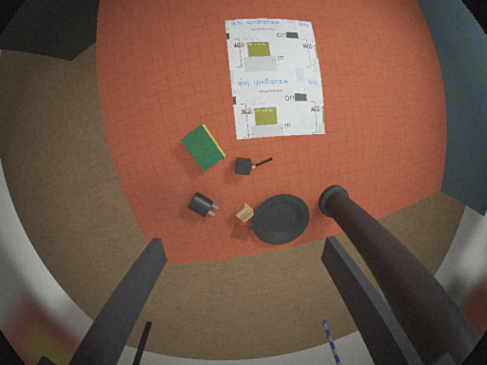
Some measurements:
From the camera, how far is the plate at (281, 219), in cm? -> 44.8
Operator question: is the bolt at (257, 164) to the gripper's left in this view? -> nope
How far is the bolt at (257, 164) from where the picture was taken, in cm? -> 39.4
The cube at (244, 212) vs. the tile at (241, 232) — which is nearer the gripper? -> cube
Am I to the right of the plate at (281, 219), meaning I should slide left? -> nope
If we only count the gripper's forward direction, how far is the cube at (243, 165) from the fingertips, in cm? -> 27.9
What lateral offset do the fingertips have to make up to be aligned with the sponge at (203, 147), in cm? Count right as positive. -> -8.4
